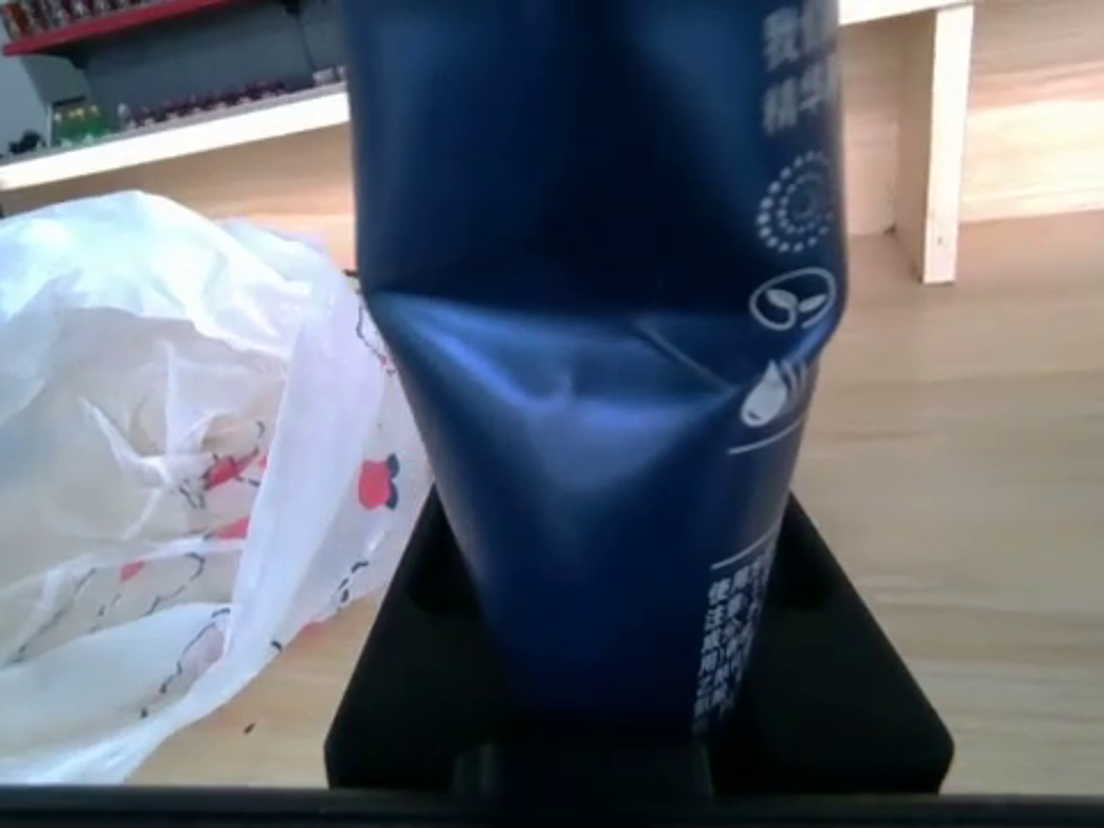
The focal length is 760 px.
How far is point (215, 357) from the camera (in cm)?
39.7
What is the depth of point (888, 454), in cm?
35.0
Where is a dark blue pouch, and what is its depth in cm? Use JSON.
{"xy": [596, 136], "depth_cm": 4.4}
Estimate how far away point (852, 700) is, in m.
0.07
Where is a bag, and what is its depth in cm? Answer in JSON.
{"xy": [120, 479], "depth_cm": 42.7}
